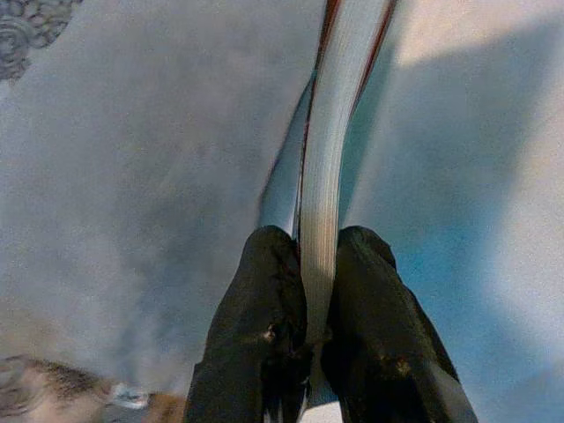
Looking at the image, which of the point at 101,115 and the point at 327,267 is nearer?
the point at 327,267

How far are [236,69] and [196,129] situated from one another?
64 mm

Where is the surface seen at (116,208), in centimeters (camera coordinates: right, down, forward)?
(-10.8, -0.1, 23.5)

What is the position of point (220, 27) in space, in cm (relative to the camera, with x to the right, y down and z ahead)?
(-5.0, -14.9, 29.1)

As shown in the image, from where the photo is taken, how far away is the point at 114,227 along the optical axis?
0.232m

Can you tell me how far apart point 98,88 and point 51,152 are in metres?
0.057

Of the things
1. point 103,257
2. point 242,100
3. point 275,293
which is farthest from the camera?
point 242,100

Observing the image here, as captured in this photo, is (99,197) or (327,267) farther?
(99,197)

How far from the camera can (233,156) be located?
0.855ft

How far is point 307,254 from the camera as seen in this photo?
0.072m

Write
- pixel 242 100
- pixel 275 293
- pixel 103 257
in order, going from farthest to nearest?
1. pixel 242 100
2. pixel 103 257
3. pixel 275 293

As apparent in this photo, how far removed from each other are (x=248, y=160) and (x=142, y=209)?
0.081m

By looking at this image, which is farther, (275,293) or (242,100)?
(242,100)

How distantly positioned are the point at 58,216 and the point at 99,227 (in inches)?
1.17

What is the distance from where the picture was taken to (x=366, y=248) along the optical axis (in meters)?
0.074

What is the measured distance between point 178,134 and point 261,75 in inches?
3.37

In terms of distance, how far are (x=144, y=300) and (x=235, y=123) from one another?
13.9cm

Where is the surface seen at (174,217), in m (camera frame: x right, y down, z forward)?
(-0.070, 0.005, 0.236)

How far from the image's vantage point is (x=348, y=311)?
66mm

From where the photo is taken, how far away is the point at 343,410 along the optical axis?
0.217 feet

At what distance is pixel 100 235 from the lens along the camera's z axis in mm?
233

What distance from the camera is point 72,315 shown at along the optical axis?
23.7cm

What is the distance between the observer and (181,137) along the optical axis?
253mm
